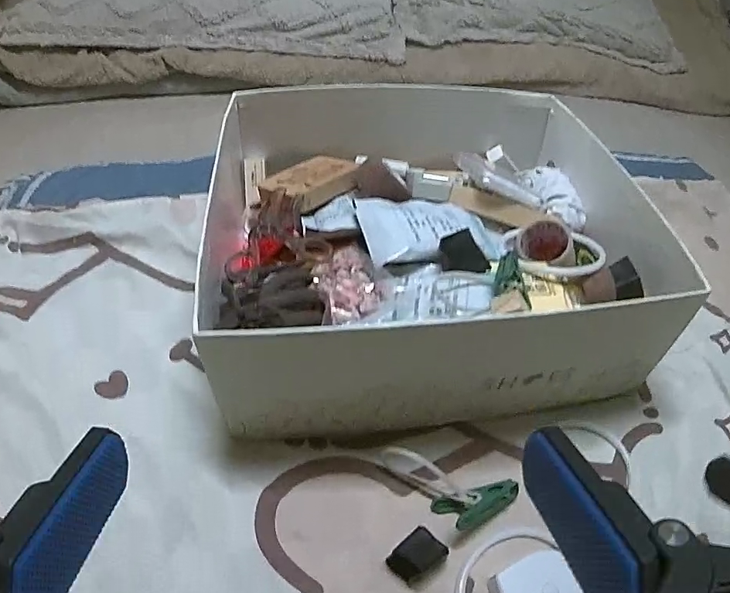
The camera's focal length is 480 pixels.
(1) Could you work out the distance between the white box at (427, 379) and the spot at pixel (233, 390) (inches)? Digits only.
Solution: 4.0
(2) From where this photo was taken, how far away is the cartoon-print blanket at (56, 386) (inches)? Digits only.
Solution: 11.0
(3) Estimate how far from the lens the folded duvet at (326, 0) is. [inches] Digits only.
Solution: 25.9
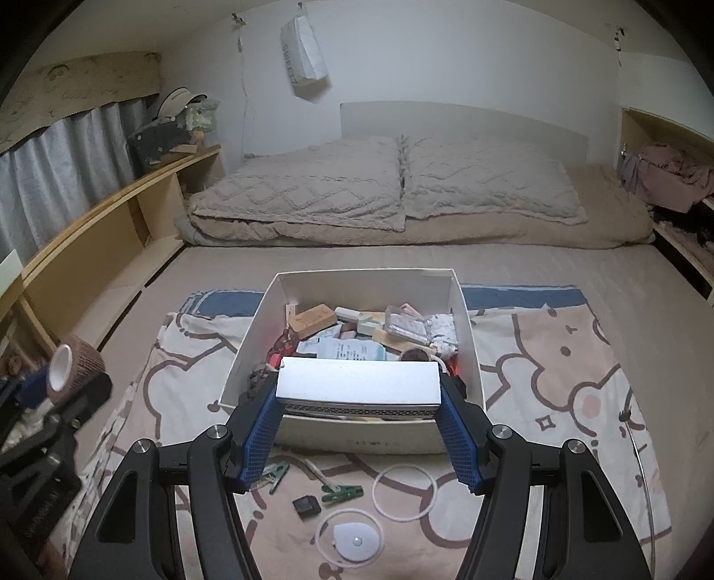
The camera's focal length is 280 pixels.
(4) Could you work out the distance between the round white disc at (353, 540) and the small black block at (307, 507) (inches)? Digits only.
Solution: 2.6
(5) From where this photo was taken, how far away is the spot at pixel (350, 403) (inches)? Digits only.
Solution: 3.7
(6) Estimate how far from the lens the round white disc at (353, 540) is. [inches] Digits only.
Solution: 8.8
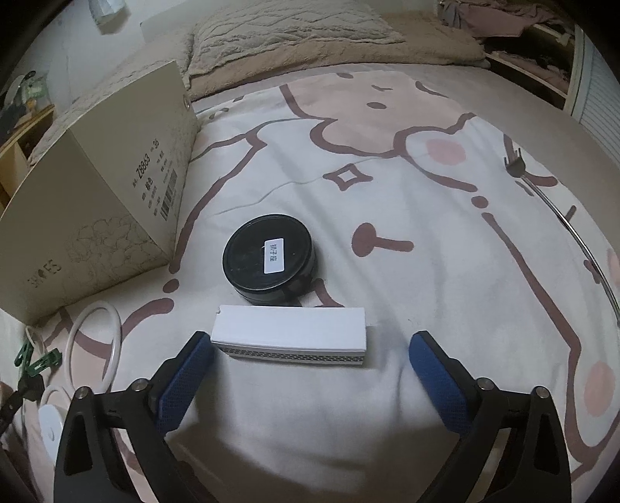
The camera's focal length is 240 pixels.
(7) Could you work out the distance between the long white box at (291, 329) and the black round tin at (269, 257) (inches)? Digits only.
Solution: 1.6
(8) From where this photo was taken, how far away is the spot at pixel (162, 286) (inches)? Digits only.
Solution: 5.1
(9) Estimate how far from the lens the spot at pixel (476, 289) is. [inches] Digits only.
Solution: 4.1
